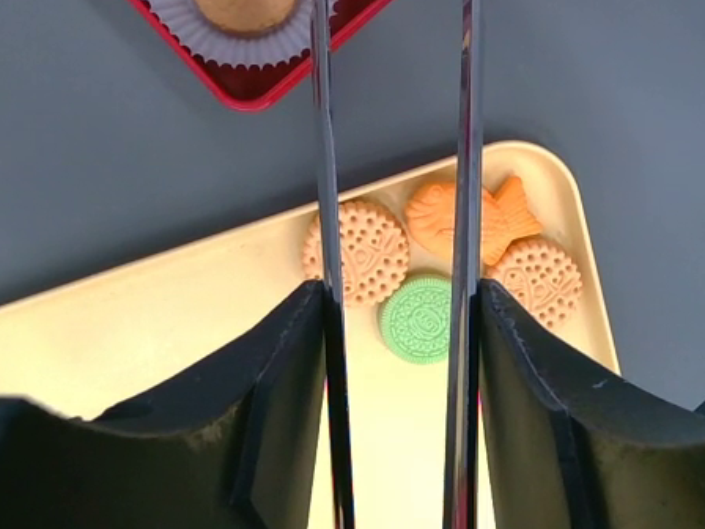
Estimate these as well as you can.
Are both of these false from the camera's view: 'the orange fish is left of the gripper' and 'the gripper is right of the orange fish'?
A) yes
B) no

A

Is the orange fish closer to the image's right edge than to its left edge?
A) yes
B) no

A

